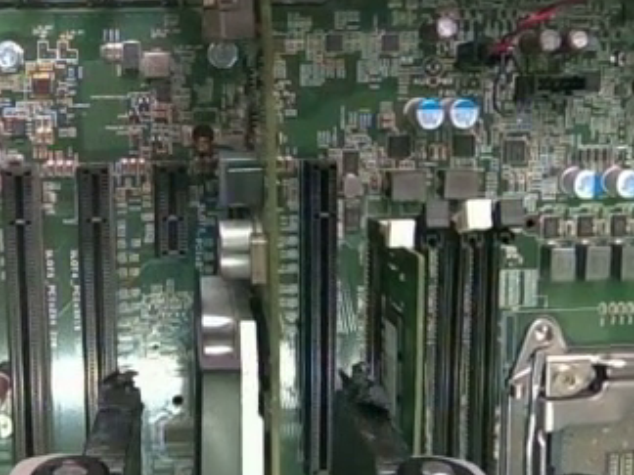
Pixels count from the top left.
Give me the range from the camera to pixel column 163, row 86. Tell me briefly.
Answer: Roughly 20.6 centimetres from the viewpoint.
Distance of pixel column 341, row 43 from the lens? Answer in a sentence.
Answer: I'd estimate 21.3 centimetres.
Could you estimate how far pixel column 449, row 417 is from the camera? Answer in a sentence.
Answer: The depth is 23.7 centimetres.
Guess how far pixel column 511, row 249 is from the lens. Tell me briefly.
Answer: Close to 23.3 centimetres.
How far is pixel column 163, row 86 from pixel column 290, row 86? Tell me briefly.
Answer: Estimated: 3.5 centimetres.
How far away does pixel column 239, row 85 sit from the point where this was shot? Tell me briefly.
Answer: 21.0 centimetres, roughly.
Between pixel column 341, row 43 and pixel column 525, row 186, what's the distance? Tell me briefly.
Answer: About 6.7 centimetres, straight-line.
What's the depth of pixel column 525, row 186 in this frame? Tell me briefly.
Answer: Approximately 23.1 centimetres.
